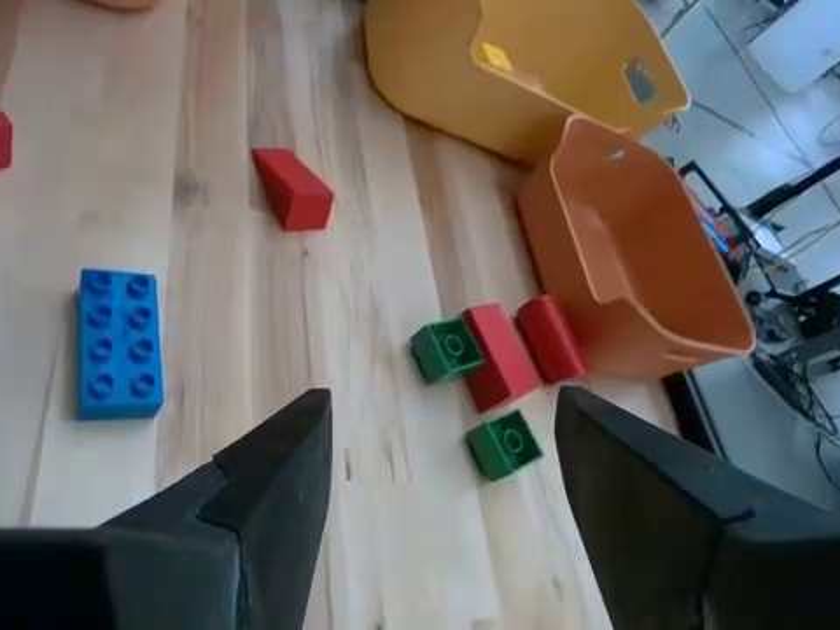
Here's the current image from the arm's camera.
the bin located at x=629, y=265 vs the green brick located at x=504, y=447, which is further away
the bin
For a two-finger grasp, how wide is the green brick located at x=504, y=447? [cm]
around 3.8 cm
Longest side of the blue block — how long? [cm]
around 6.6 cm
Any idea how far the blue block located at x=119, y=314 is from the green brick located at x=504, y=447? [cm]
around 21.5 cm
